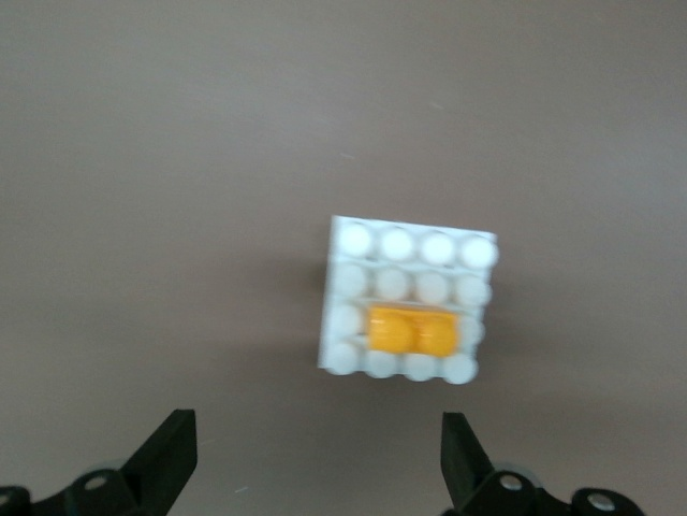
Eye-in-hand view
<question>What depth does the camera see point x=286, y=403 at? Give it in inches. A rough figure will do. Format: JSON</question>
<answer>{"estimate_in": 14}</answer>
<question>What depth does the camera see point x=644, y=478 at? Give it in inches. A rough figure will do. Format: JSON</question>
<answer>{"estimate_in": 15}</answer>
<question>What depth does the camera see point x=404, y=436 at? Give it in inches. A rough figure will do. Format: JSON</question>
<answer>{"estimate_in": 15}</answer>
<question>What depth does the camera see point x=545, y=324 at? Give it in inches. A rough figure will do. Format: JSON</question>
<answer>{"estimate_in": 14}</answer>
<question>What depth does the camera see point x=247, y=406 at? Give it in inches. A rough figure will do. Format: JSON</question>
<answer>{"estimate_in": 14}</answer>
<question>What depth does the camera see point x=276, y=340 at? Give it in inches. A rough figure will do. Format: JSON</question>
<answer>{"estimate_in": 14}</answer>
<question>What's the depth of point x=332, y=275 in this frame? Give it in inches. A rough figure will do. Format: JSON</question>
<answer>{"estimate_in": 13}</answer>
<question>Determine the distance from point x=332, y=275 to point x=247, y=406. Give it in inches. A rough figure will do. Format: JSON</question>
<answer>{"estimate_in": 5}</answer>
